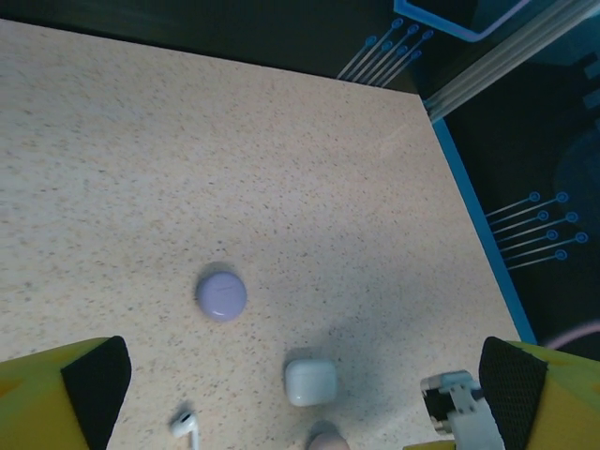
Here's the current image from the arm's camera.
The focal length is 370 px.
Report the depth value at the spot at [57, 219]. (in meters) 0.318 m
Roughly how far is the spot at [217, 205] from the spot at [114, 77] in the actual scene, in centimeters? 18.0 cm
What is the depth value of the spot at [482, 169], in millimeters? 728 mm
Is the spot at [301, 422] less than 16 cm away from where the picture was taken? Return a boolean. false
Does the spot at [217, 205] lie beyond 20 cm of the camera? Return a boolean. true
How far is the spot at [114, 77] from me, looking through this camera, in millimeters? 397 mm
